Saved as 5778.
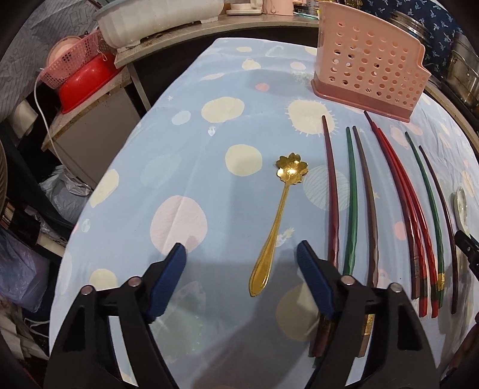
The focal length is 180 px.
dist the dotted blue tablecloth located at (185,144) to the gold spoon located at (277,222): 11.9 centimetres
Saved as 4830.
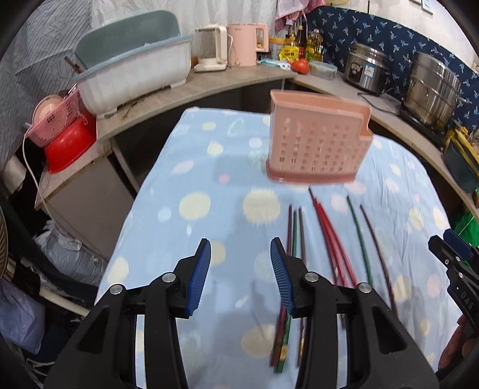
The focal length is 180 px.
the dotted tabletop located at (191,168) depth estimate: 34.5 centimetres
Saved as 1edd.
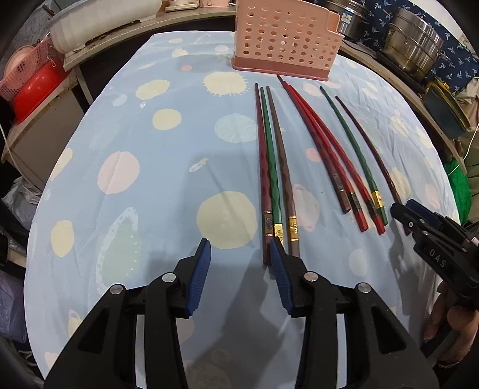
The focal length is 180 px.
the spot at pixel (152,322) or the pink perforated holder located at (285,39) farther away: the pink perforated holder located at (285,39)
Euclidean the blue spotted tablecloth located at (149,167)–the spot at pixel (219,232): 8.9 centimetres
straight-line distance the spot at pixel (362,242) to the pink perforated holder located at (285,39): 30.0 centimetres
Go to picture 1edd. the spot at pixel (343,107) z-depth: 23.7 centimetres
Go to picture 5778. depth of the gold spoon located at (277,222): 13.7 centimetres
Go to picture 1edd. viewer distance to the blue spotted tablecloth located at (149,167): 15.5 centimetres
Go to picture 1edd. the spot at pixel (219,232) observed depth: 13.5 centimetres
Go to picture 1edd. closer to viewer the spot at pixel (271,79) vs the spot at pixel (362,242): the spot at pixel (362,242)
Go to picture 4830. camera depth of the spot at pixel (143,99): 48.6 centimetres
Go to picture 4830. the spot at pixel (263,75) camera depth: 61.4 centimetres
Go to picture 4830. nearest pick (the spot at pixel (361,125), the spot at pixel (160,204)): the spot at pixel (361,125)
